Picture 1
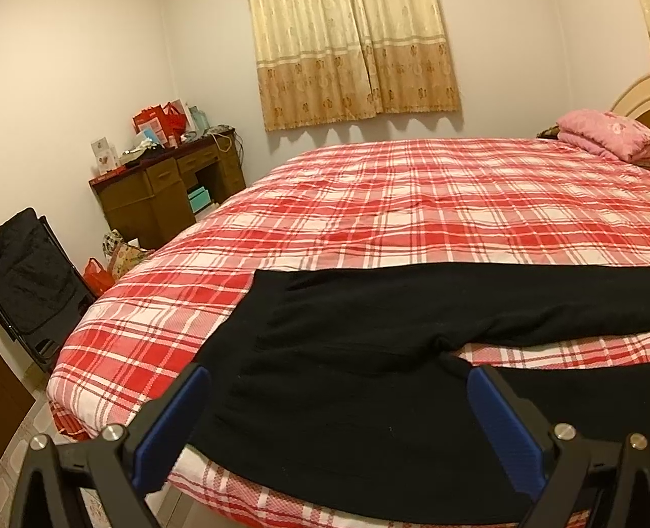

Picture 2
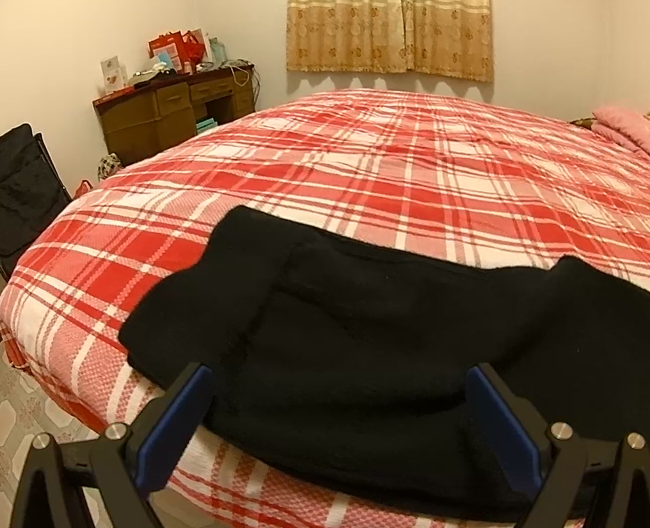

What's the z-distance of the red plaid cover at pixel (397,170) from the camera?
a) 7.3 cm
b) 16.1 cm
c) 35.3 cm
c
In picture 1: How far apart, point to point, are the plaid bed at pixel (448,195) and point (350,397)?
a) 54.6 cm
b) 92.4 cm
a
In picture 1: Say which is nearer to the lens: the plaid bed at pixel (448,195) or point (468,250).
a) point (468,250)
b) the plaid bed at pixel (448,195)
a
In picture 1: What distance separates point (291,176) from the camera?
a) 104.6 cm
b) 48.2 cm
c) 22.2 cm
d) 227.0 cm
a
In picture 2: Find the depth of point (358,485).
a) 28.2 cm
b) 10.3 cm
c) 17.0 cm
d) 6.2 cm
b
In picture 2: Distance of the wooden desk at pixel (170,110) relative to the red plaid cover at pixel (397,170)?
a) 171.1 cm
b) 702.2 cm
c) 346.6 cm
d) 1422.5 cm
a
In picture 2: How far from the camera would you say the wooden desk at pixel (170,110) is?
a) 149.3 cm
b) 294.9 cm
a
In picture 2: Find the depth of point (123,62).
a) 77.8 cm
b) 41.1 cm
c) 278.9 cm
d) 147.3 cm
d
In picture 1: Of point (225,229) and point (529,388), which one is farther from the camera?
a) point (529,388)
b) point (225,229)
b
